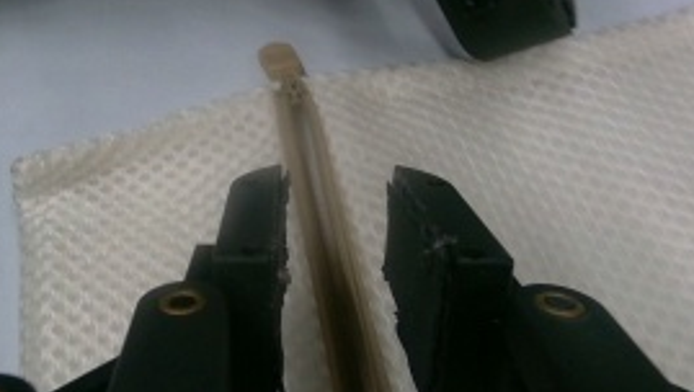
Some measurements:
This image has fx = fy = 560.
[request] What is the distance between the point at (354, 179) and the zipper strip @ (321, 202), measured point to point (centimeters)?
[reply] The distance is about 1.1 cm.
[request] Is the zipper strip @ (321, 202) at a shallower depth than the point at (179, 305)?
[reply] No
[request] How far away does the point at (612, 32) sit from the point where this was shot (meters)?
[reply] The camera is 0.174 m from the point at (612, 32).
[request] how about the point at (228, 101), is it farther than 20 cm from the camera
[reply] No
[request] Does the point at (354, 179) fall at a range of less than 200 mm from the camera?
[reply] Yes
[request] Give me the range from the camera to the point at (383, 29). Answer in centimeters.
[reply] I'd say 17.4 cm.
